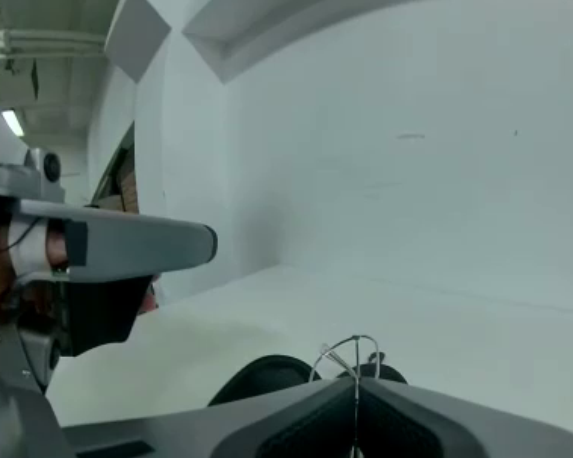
How much distance separates the camera from the surface at [402, 102]?
(A) 17.5 centimetres
(B) 74.7 centimetres
(C) 36.2 centimetres
(D) 8.5 centimetres
Answer:
C
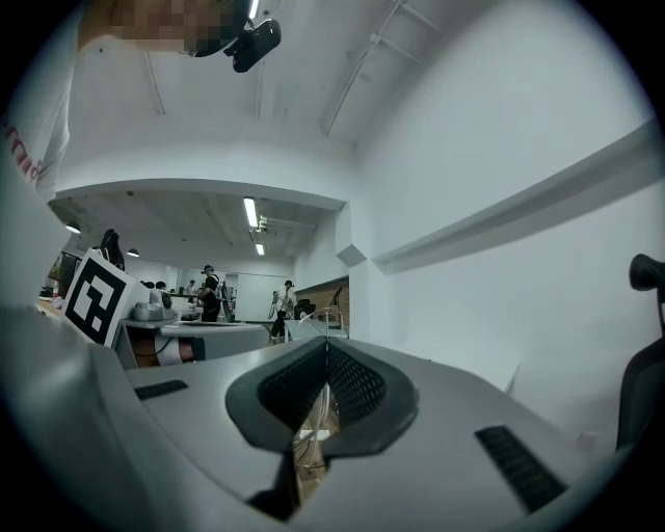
How much distance separates the camera from the surface at [426, 250]?
(A) 103.2 centimetres
(B) 144.6 centimetres
(C) 202.7 centimetres
Answer:
A
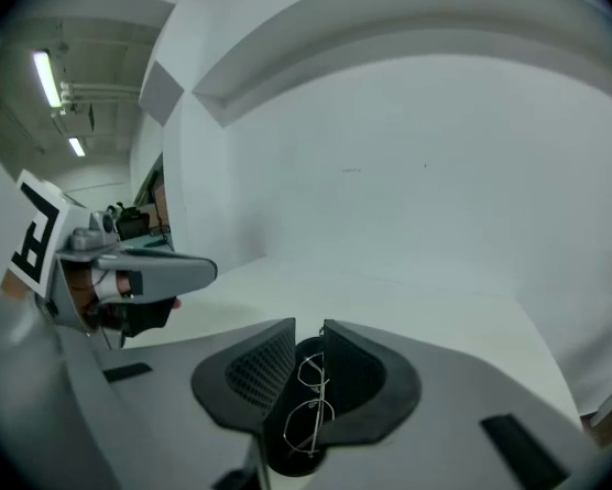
How much distance separates the camera from the surface at [359, 219]?
(A) 65.6 centimetres
(B) 41.6 centimetres
Answer:
B
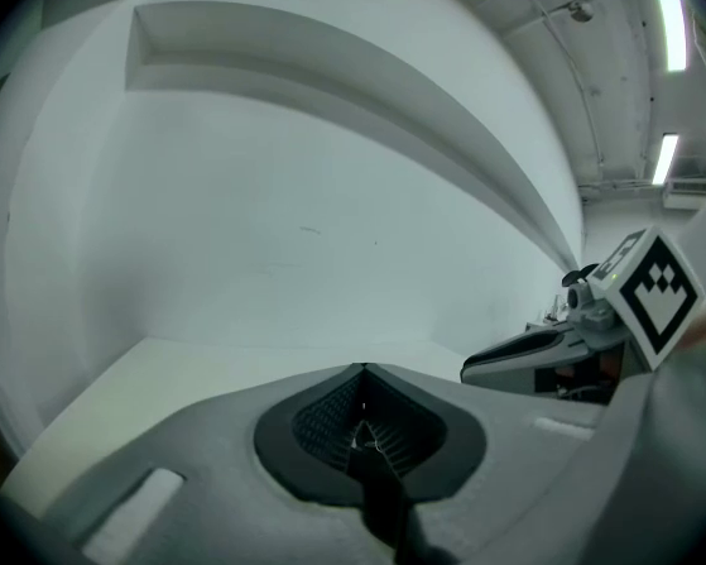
How much distance separates the camera from the surface at [502, 257]?
(A) 18.8 centimetres
(B) 38.2 centimetres
(C) 77.8 centimetres
Answer:
C
